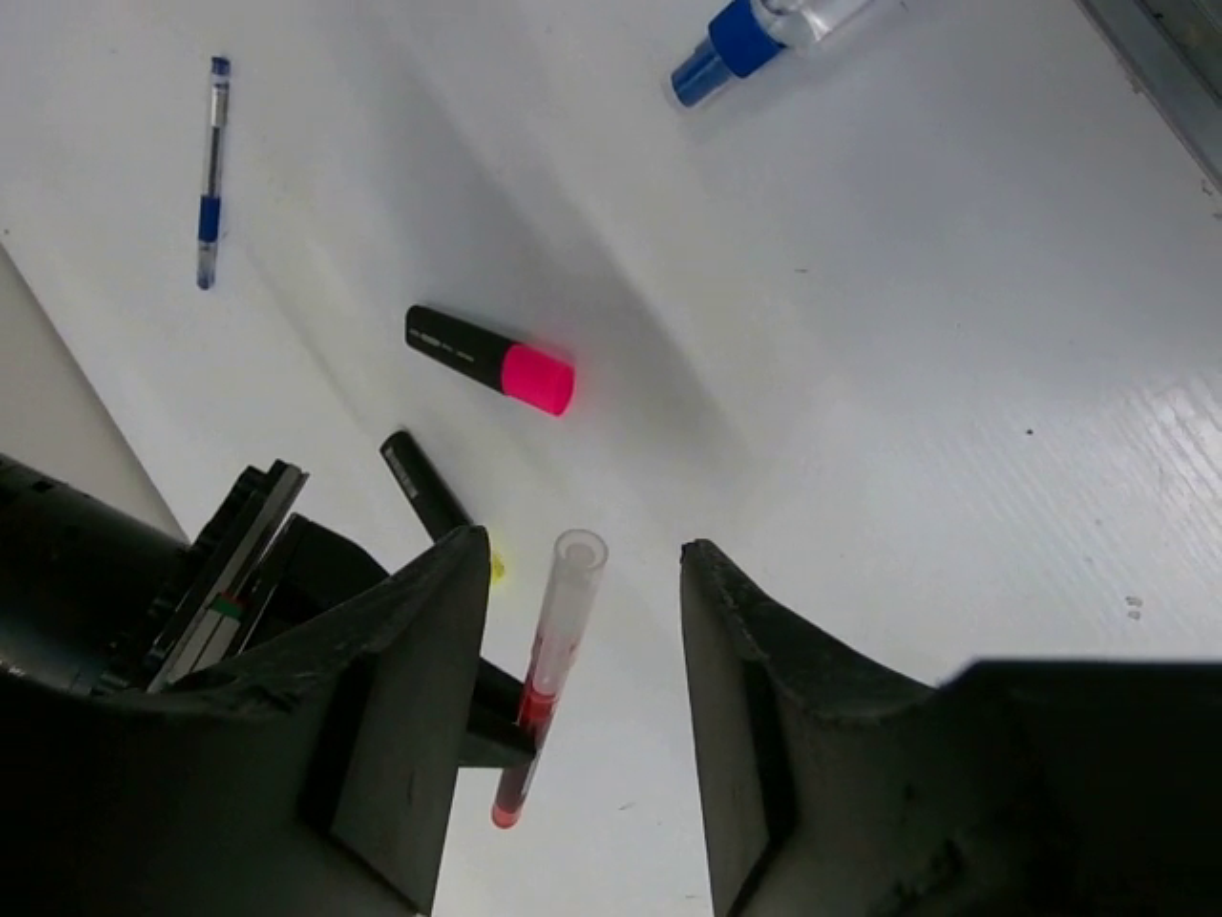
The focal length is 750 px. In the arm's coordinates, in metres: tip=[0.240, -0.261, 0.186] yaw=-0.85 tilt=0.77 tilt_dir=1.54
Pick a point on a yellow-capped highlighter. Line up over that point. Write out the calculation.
Yellow-capped highlighter: pixel (424, 484)
Spot straight below the gripper: (863, 369)
Error right in the image ≈ -0.234 m
Error up in the image ≈ -0.102 m
Image right, in the arm's axes = (cos(yaw), sin(yaw)) = (cos(-0.85), sin(-0.85)) = (0.660, -0.751)
Image up, in the arm's axes = (-sin(yaw), cos(yaw)) = (0.751, 0.660)
Move = error right × image right + error up × image up = -0.234 × (0.660, -0.751) + (-0.102) × (0.751, 0.660) = (-0.231, 0.108) m
Target = tip + move = (0.240, -0.261) + (-0.231, 0.108) = (0.009, -0.153) m
Length of the move = √((-0.231)² + 0.108²) = 0.255 m
Lined up before moving (within 0.02 m)? 0.255 ≥ 0.02, so no
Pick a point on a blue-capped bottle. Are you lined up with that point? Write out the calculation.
Blue-capped bottle: pixel (736, 48)
Spot straight below the gripper: (863, 369)
Error right in the image ≈ -0.047 m
Error up in the image ≈ 0.107 m
Image right, in the arm's axes = (cos(yaw), sin(yaw)) = (cos(-0.85), sin(-0.85)) = (0.660, -0.751)
Image up, in the arm's axes = (-sin(yaw), cos(yaw)) = (0.751, 0.660)
Move = error right × image right + error up × image up = -0.047 × (0.660, -0.751) + 0.107 × (0.751, 0.660) = (0.049, 0.106) m
Target = tip + move = (0.240, -0.261) + (0.049, 0.106) = (0.289, -0.155) m
Length of the move = √(0.049² + 0.106²) = 0.117 m
Lined up (within 0.02 m)? 0.117 ≥ 0.02, so no
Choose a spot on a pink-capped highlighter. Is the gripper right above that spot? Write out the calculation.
Pink-capped highlighter: pixel (491, 358)
Spot straight below the gripper: (863, 369)
Error right in the image ≈ -0.171 m
Error up in the image ≈ -0.017 m
Image right, in the arm's axes = (cos(yaw), sin(yaw)) = (cos(-0.85), sin(-0.85)) = (0.660, -0.751)
Image up, in the arm's axes = (-sin(yaw), cos(yaw)) = (0.751, 0.660)
Move = error right × image right + error up × image up = -0.171 × (0.660, -0.751) + (-0.017) × (0.751, 0.660) = (-0.126, 0.117) m
Target = tip + move = (0.240, -0.261) + (-0.126, 0.117) = (0.114, -0.144) m
Length of the move = √((-0.126)² + 0.117²) = 0.172 m
Lined up (within 0.02 m)? 0.172 ≥ 0.02, so no
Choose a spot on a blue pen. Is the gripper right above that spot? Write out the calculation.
Blue pen: pixel (212, 172)
Spot straight below the gripper: (863, 369)
Error right in the image ≈ -0.408 m
Error up in the image ≈ 0.064 m
Image right, in the arm's axes = (cos(yaw), sin(yaw)) = (cos(-0.85), sin(-0.85)) = (0.660, -0.751)
Image up, in the arm's axes = (-sin(yaw), cos(yaw)) = (0.751, 0.660)
Move = error right × image right + error up × image up = -0.408 × (0.660, -0.751) + 0.064 × (0.751, 0.660) = (-0.221, 0.349) m
Target = tip + move = (0.240, -0.261) + (-0.221, 0.349) = (0.019, 0.088) m
Length of the move = √((-0.221)² + 0.349²) = 0.413 m
Lined up (within 0.02 m)? 0.413 ≥ 0.02, so no
